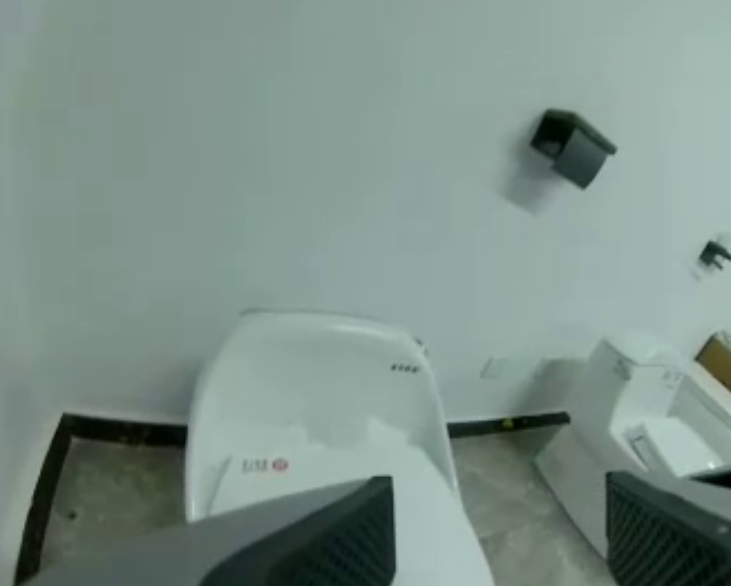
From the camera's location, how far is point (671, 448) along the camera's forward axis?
2.055 feet

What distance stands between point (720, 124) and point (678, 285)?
71.2cm

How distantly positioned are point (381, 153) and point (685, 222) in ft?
3.762

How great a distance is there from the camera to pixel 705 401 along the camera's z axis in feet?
3.179

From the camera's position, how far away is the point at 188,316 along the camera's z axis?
0.771 meters

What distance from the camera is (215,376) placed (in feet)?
1.563

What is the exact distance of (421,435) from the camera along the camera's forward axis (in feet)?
1.876

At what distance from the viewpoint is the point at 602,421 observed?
802 mm

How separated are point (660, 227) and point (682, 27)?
0.665 metres

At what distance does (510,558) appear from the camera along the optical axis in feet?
2.444

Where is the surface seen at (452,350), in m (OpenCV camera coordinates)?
(0.246, 0.167, 0.956)

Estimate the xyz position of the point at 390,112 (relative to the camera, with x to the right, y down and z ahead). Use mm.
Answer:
(29, -349, 636)

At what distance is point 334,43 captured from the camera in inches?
22.22

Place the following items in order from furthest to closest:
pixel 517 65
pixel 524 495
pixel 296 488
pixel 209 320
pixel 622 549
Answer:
pixel 524 495 > pixel 209 320 > pixel 517 65 > pixel 296 488 > pixel 622 549

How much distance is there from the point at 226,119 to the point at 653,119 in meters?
1.054

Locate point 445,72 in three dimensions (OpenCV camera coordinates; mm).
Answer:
(128, -440, 605)

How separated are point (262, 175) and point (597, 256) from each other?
3.078 feet

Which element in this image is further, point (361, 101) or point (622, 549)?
point (361, 101)

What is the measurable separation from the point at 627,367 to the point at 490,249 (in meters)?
0.543

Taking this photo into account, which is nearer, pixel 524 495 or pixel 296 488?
pixel 296 488

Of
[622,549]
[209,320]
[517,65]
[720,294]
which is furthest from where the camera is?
[720,294]

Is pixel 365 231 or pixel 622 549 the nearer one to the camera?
pixel 622 549

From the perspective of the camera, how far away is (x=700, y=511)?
0.112ft
